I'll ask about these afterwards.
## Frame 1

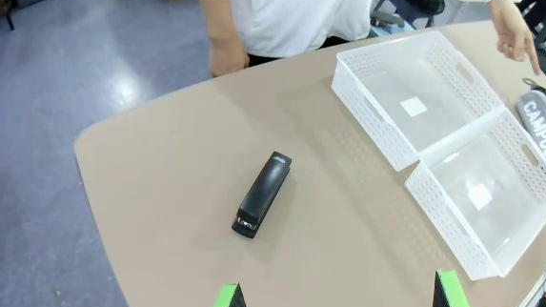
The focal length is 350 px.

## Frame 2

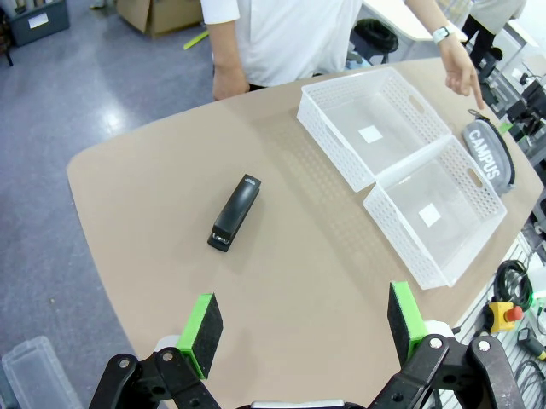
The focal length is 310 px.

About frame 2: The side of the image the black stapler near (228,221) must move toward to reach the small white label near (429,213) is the right.
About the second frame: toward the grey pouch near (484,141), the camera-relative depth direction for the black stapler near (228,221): farther
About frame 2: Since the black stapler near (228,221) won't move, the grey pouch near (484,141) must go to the left in the image to meet it.
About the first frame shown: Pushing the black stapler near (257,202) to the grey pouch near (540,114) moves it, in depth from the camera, farther
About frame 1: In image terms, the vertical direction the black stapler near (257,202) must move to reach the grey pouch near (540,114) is up.
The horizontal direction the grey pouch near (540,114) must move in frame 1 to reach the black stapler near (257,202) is left.
